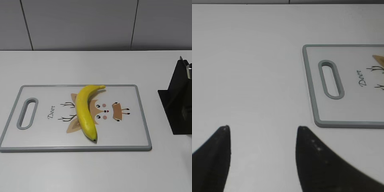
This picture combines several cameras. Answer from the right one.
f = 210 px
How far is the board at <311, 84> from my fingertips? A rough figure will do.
The gap is 33 cm.
